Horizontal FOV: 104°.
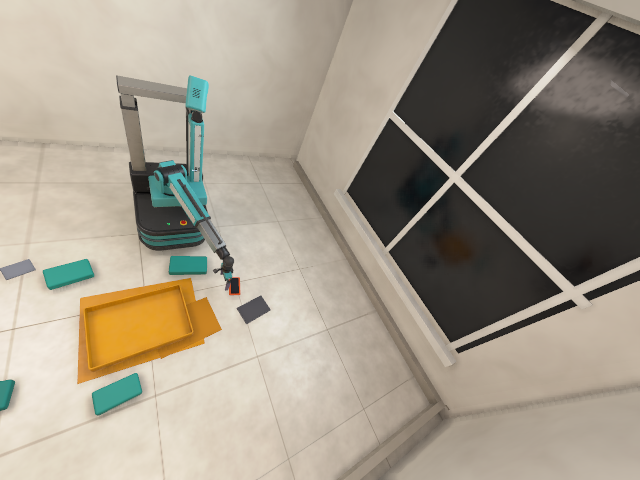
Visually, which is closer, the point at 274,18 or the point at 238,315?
the point at 238,315

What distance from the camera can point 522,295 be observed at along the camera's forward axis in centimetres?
143.9

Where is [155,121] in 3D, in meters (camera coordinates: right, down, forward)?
(-1.588, -1.144, 2.423)

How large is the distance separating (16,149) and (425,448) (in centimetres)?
383.0

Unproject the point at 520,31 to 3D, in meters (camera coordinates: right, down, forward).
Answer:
(1.044, -1.086, 1.307)

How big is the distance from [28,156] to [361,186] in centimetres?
281.7

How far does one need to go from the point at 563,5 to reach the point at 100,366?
9.663 feet

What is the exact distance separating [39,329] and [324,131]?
2.75 meters

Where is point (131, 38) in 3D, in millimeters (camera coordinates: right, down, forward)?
(-1436, -1535, 1911)

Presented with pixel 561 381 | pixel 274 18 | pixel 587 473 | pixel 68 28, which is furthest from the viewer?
pixel 274 18

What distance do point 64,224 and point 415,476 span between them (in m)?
2.80

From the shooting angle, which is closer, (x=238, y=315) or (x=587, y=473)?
(x=587, y=473)

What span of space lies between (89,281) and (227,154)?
6.355 ft

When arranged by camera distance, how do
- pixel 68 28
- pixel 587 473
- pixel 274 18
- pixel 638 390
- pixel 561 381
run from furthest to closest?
pixel 274 18 > pixel 68 28 > pixel 561 381 > pixel 638 390 > pixel 587 473

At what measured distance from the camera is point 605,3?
3.375 ft

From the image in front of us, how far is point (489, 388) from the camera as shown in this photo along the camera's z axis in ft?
5.43

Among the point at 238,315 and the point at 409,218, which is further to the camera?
the point at 409,218

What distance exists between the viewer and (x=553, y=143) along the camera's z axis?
1254mm

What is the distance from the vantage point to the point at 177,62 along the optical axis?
2141mm

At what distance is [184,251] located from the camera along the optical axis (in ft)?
6.70

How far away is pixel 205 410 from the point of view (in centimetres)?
146.7

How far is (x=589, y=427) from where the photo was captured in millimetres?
1028

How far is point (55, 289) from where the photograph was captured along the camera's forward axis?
1564 mm
